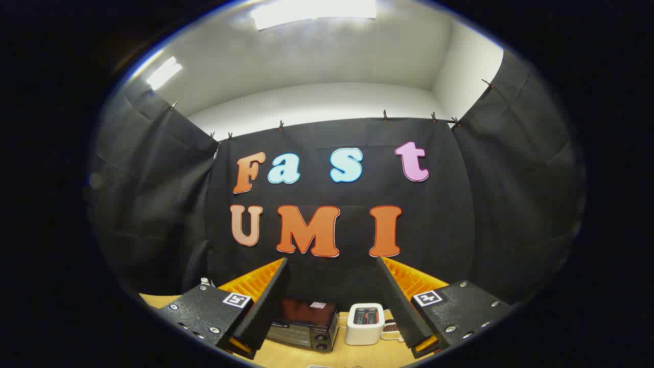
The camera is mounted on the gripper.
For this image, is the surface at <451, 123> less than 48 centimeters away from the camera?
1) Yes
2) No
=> 2)
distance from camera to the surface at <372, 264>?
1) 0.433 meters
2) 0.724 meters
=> 2)
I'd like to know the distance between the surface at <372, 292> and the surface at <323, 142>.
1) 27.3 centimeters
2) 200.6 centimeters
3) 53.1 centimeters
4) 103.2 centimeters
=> 4)
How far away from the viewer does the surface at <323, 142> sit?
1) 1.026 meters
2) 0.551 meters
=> 1)
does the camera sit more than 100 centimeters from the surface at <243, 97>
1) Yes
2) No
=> 1)
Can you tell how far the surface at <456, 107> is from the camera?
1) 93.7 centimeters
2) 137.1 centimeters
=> 2)
